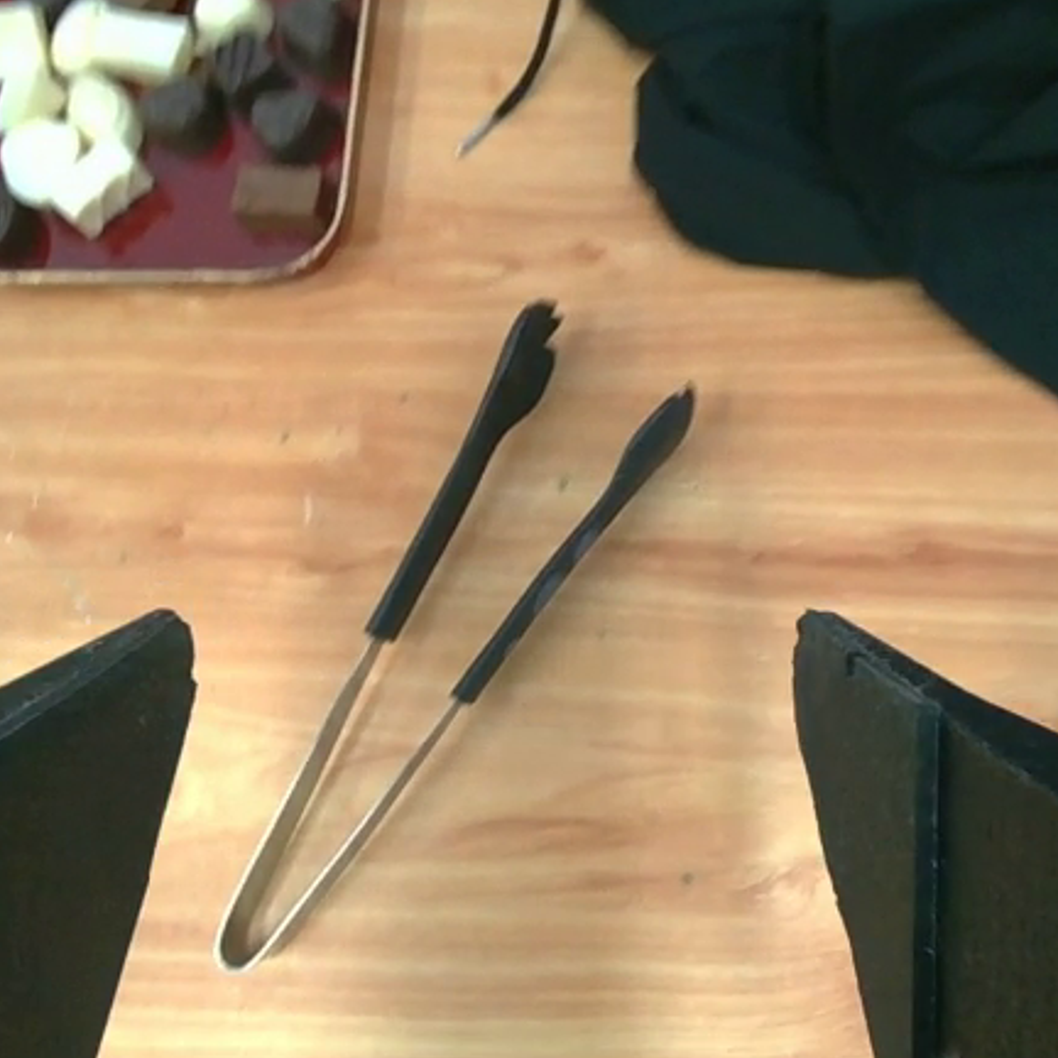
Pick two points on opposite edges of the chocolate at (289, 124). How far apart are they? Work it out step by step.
Real size: about 3.2 cm
Opposite edges: (252, 106), (329, 144)
Apparent size = sqrt((329 - 252)^2 + (144 - 106)^2) = 86 px
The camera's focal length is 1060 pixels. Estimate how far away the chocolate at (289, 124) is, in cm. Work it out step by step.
Depth = focal length * real size / apparent size = 1060 * 3.2 / 86 = 39.4 cm
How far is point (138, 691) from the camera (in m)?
0.13
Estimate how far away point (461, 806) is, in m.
0.34
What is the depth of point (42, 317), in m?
0.41
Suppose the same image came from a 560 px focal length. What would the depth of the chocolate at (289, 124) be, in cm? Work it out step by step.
Depth = focal length * real size / apparent size = 560 * 3.2 / 86 = 20.8 cm
